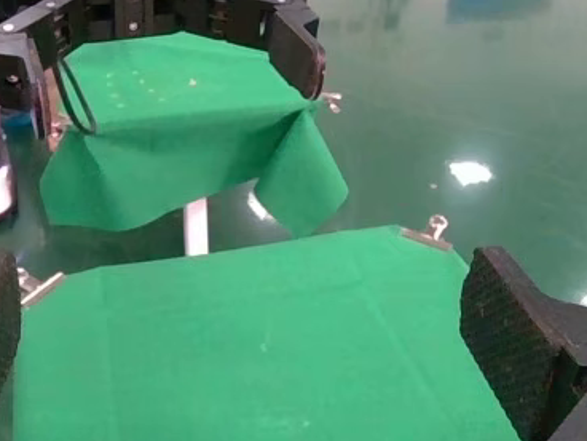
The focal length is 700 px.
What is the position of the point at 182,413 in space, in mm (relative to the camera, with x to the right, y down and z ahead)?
(-106, 182, 647)

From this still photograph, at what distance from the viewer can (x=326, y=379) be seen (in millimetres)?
696

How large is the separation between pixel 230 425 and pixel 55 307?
0.259 meters

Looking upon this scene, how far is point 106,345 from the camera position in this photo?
71.3 centimetres

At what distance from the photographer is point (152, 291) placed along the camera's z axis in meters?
0.793

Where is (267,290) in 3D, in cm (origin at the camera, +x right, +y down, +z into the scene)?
(-3.3, 8.1, 81.0)

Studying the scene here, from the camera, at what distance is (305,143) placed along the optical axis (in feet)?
4.519

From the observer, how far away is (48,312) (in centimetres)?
75.2

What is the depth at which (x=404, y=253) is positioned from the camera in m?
0.894

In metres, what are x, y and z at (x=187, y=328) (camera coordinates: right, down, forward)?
(-0.117, 0.117, 0.745)

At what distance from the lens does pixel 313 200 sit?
55.37 inches

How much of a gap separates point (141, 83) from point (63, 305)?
72.1 centimetres

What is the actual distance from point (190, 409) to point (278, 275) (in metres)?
0.230

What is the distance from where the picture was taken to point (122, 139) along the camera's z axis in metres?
1.231

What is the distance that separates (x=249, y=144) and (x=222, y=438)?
82.6 cm

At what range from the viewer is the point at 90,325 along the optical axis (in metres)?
0.737
